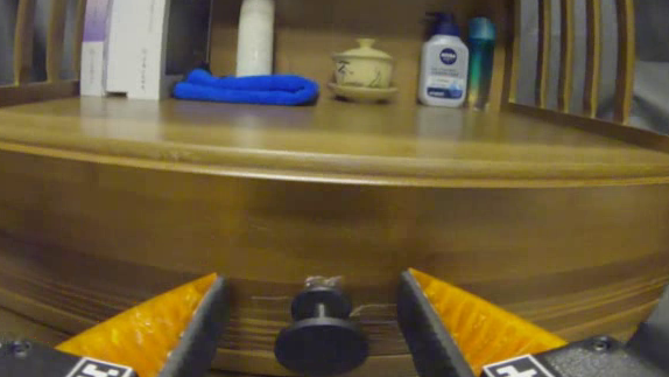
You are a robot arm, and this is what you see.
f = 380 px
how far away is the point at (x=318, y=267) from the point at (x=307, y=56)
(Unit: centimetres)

38.2 centimetres

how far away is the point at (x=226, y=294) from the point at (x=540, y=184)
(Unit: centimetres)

14.6 centimetres

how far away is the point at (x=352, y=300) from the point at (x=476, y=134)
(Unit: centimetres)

14.7 centimetres

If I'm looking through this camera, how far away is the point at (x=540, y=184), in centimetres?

15.2 centimetres

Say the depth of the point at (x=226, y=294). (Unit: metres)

0.149 metres

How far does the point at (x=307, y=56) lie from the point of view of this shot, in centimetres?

45.8 centimetres

